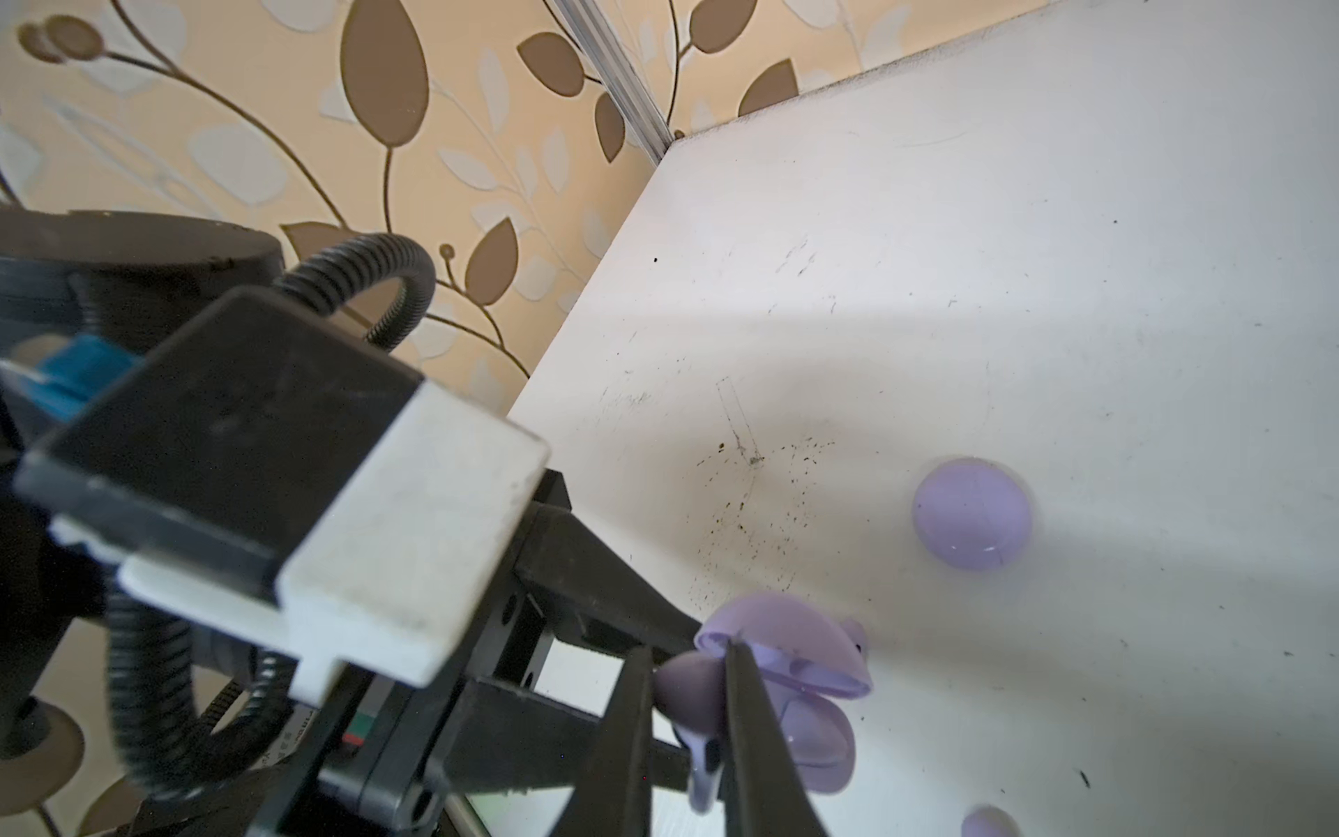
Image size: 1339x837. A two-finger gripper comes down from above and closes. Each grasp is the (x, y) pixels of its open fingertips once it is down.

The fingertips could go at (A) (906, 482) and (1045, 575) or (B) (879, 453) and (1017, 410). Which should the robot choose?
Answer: A

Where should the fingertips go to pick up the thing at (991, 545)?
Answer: [[895, 533], [1057, 507]]

